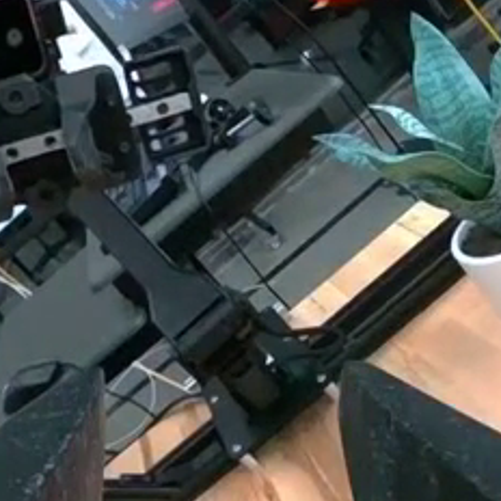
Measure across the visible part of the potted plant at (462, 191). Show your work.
Physical span ≈ 25.6 cm
Endpoints: (418, 15), (492, 306)
Span in the image = √((492 - 418)² + (306 - 15)²) = 300 px
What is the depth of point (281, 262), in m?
3.179
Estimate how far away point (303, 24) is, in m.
3.172
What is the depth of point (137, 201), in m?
1.082
